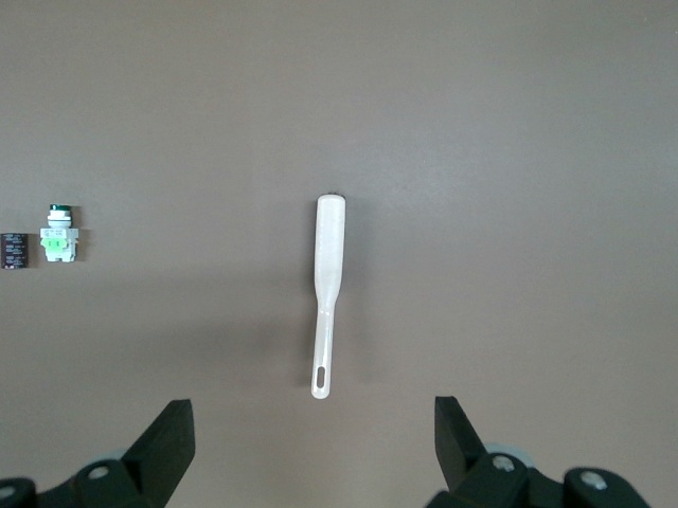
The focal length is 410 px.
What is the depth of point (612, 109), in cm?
60.5
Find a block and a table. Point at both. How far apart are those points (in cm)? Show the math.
Block: at (12, 249), depth ~ 60.9 cm
Table: at (314, 439), depth ~ 65.6 cm
Offset in the image plane ~ 54.4 cm
Depth offset = 65.6 - 60.9 = 4.7 cm
Total distance = sqrt(offset in the image plane**2 + depth offset**2) = sqrt(54.4**2 + 4.7**2) = 54.6 cm
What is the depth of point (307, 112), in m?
0.61
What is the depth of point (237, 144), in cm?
61.5
